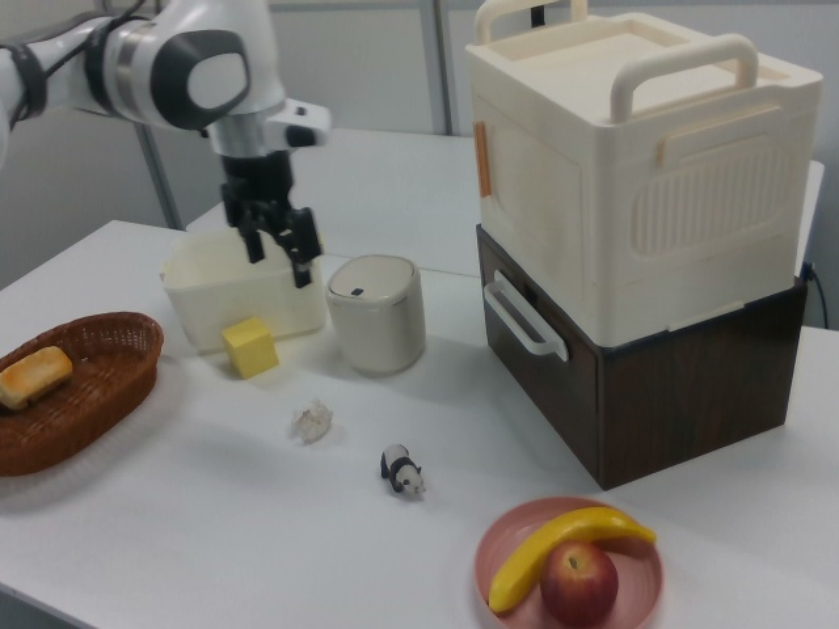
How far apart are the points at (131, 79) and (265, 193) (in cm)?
19.6
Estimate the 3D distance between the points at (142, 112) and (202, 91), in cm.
6.2
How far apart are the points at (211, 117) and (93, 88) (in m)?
0.115
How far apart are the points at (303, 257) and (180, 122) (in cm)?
21.2
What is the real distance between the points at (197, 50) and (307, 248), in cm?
25.9
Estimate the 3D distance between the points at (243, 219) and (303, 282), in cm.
10.5
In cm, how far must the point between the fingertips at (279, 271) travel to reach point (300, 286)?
4.9
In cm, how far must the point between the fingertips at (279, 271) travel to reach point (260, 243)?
5.0
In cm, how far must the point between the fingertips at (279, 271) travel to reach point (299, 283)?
5.0
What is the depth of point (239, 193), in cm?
87.9
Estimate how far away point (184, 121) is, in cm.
74.5
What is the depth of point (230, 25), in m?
0.762
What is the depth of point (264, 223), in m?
0.906
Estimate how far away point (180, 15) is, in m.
0.736
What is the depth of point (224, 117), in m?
0.820
